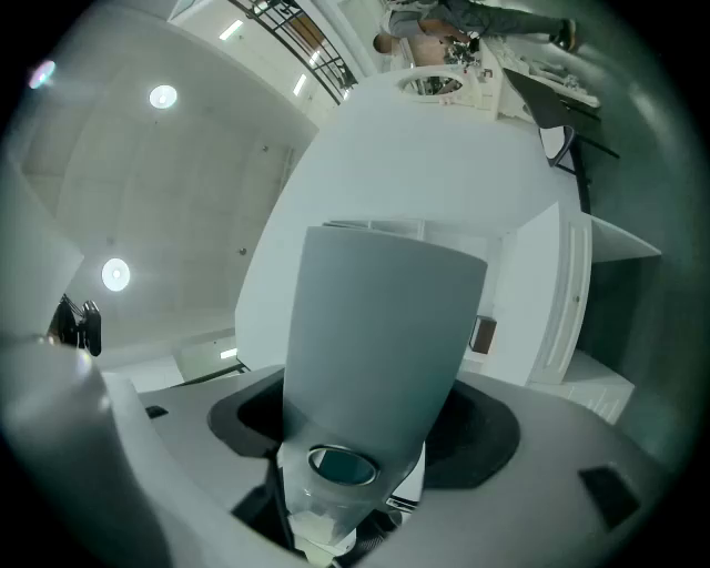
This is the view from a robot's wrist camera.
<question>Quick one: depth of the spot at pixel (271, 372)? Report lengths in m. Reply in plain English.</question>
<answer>From the lens, the spot at pixel (271, 372) is about 0.08 m away.</answer>
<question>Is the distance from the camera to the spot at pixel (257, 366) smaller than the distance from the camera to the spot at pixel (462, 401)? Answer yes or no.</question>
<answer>no</answer>
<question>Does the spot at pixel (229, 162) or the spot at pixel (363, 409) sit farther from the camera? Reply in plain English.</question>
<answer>From the camera's viewpoint, the farther of the spot at pixel (229, 162) and the spot at pixel (363, 409) is the spot at pixel (229, 162).</answer>
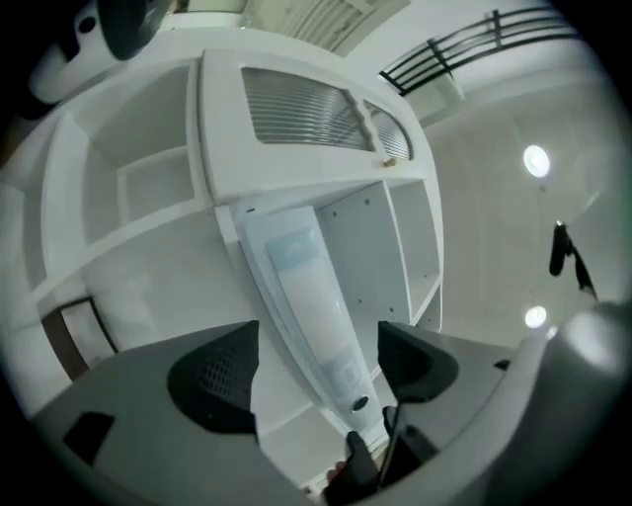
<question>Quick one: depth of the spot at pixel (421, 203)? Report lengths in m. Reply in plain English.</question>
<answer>From the lens, the spot at pixel (421, 203) is about 0.49 m away.</answer>
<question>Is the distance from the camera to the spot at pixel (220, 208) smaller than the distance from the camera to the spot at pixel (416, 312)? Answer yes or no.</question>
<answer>yes</answer>
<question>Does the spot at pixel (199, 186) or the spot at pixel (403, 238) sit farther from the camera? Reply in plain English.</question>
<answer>From the camera's viewpoint, the farther of the spot at pixel (199, 186) and the spot at pixel (403, 238) is the spot at pixel (403, 238).</answer>
